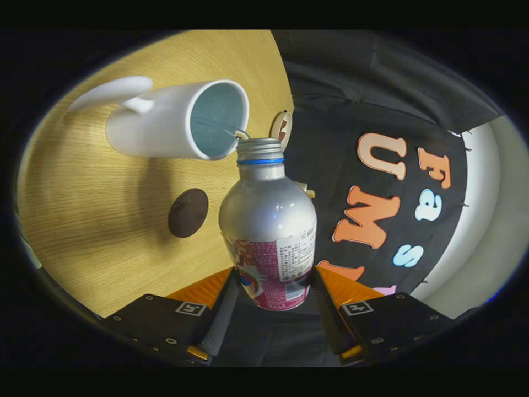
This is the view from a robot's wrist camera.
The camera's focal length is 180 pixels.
[INFO] estimated depth of the silver bottle at (269, 220): 9.8 centimeters.
[INFO] the white cup at (172, 121) z distance from camera: 8.6 centimeters.
[INFO] object width the silver bottle at (269, 220): 6.3 centimeters.
[INFO] range the silver bottle at (269, 220) to the dark round coaster at (187, 213): 21.8 centimeters.
[INFO] camera-to-dark round coaster at (187, 213) distance: 26.9 centimeters.
